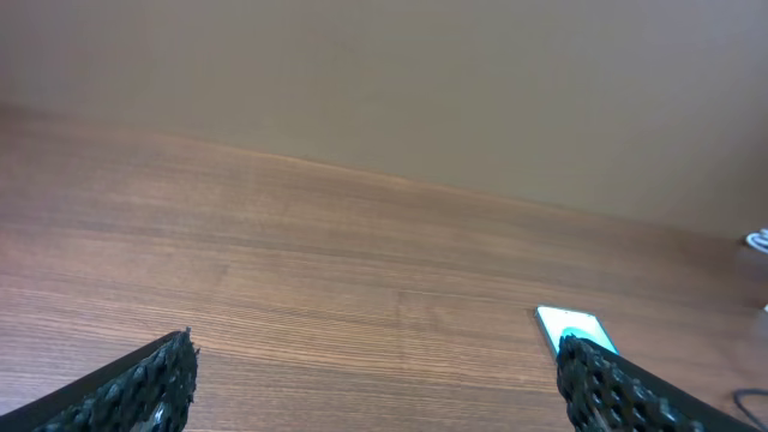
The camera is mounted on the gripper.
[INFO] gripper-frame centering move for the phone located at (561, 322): 18 centimeters to the right / 20 centimeters down
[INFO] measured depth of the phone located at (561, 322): 39 centimeters
